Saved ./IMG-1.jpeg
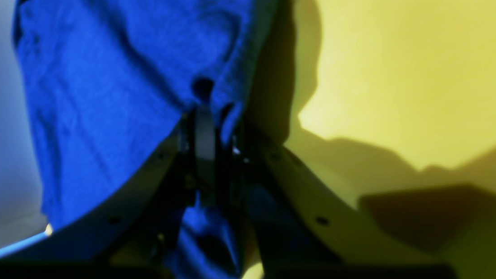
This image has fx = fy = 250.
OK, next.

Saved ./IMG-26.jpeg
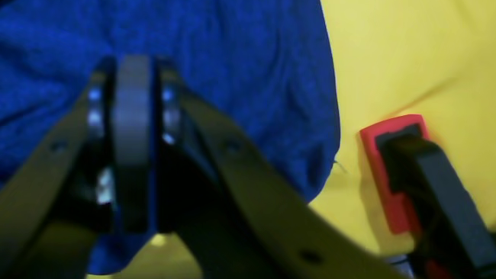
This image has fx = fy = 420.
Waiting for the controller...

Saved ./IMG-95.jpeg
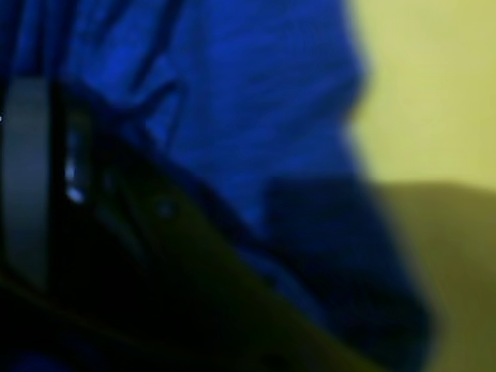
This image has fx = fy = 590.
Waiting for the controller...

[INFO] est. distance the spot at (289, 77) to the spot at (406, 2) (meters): 0.020
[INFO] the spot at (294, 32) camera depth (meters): 0.099
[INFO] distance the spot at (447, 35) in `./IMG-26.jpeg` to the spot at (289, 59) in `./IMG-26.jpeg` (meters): 0.082
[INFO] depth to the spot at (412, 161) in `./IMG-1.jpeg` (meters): 0.093
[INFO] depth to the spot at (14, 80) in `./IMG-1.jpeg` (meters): 0.450
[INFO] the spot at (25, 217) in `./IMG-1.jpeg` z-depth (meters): 0.615
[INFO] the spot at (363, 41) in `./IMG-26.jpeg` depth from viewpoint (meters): 0.208
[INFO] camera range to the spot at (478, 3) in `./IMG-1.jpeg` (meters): 0.073
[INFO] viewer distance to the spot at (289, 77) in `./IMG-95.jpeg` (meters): 0.101
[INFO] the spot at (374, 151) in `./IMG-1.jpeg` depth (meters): 0.100
